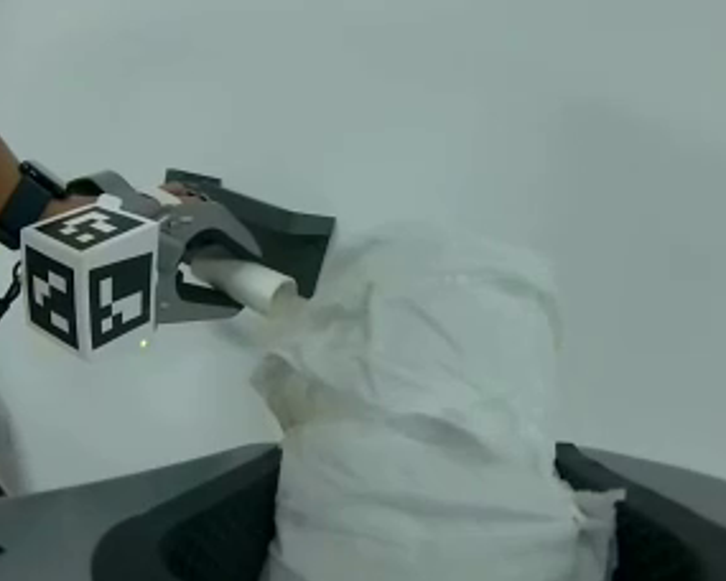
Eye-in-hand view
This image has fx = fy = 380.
Q: Looking at this photo, what's the depth of the spot at (225,90)?
A: about 472 millimeters
Q: How far into the scene is the spot at (711,294), counting from the camera?
A: about 293 millimeters
Q: Find the real distance, not the image one, between the spot at (597,253) and the spot at (319,103).
A: about 351 millimeters
